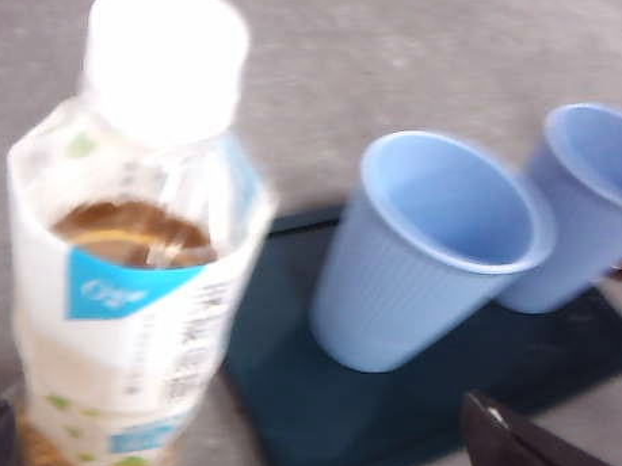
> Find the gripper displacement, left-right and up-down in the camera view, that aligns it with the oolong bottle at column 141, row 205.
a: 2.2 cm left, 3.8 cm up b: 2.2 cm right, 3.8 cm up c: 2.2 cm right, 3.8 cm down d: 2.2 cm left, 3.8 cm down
a
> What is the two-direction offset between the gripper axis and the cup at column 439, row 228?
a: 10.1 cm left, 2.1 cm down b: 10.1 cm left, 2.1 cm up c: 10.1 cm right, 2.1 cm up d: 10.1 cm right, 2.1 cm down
d
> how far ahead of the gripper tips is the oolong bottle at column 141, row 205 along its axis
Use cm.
1.9 cm
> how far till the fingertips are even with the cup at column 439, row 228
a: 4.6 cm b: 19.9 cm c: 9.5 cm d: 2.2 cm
b
